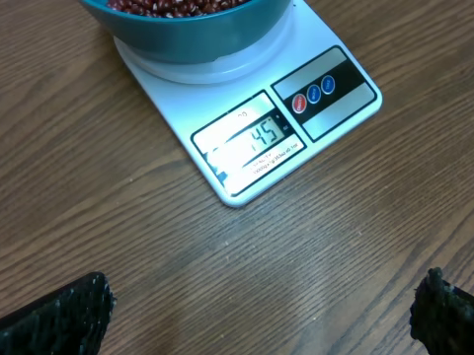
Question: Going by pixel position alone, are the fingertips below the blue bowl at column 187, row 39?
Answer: yes

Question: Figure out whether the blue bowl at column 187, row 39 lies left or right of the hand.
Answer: left

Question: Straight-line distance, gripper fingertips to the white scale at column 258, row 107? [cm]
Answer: approximately 17.1 cm

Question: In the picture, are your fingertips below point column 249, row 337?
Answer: no

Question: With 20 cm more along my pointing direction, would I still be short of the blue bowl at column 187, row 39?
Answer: no

